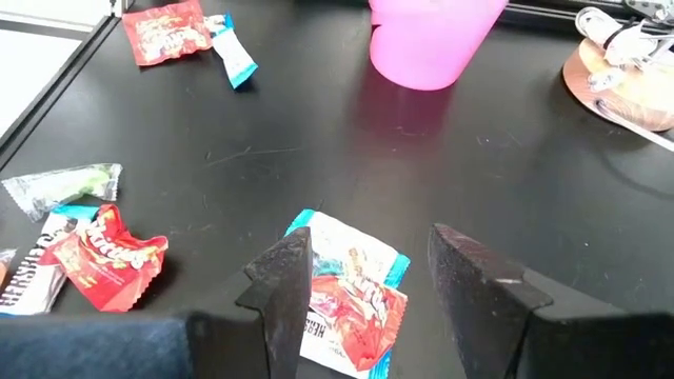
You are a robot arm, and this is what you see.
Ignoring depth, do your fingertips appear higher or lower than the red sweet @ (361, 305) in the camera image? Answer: higher
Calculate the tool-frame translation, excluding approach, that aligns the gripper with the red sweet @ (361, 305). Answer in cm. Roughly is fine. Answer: right by 1, then down by 9
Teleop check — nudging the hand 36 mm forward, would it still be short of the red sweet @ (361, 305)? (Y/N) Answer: Y
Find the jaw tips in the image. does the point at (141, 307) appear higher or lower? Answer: lower
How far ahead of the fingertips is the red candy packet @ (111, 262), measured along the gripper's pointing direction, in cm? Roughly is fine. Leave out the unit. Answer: 9
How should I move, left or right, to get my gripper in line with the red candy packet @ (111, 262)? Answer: left
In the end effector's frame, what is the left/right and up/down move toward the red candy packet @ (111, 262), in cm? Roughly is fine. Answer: left by 16, then down by 7
